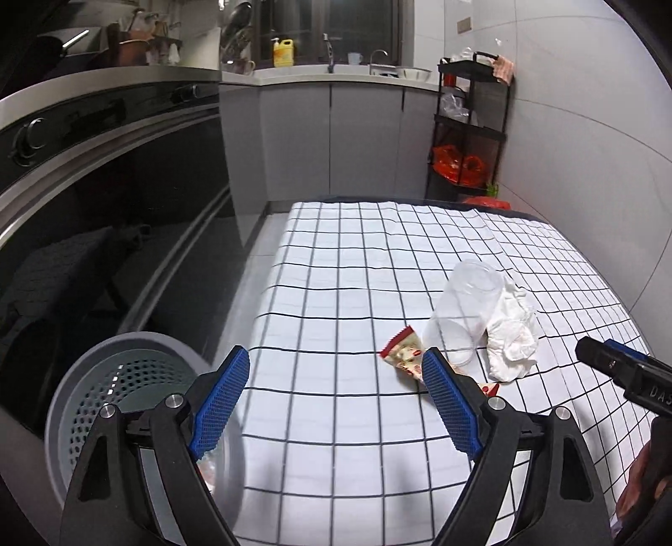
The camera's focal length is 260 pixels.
I'd like to know the distance between the surface at <254, 394> and the surface at <242, 359>.

13.5 cm

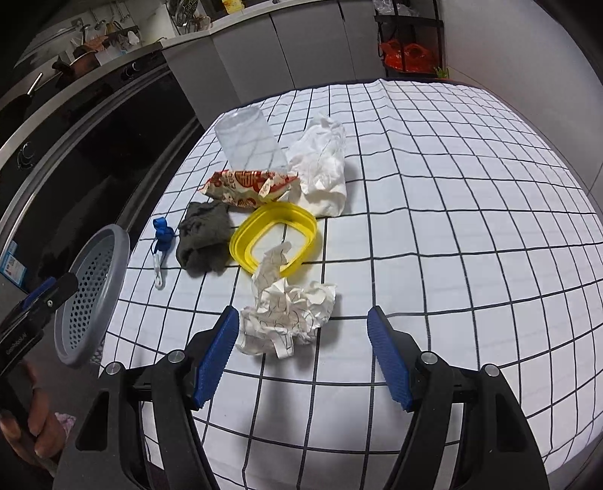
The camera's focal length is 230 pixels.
I'd like to know the distance between the surface at <153, 199> and the surface at <340, 413>.

75.0 cm

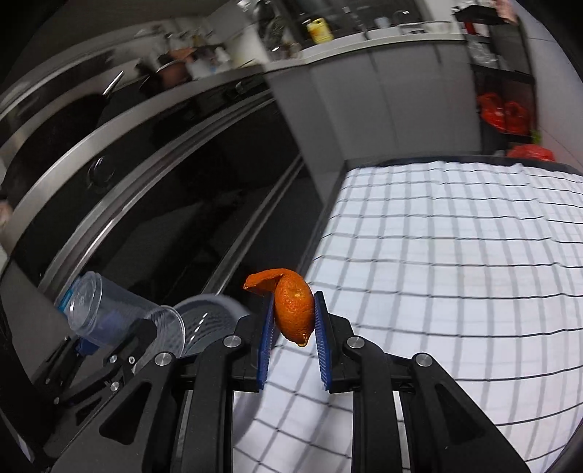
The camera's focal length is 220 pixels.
I'd like to know the distance between the surface at <110, 270> and the surface at <359, 174>.

53.9 cm

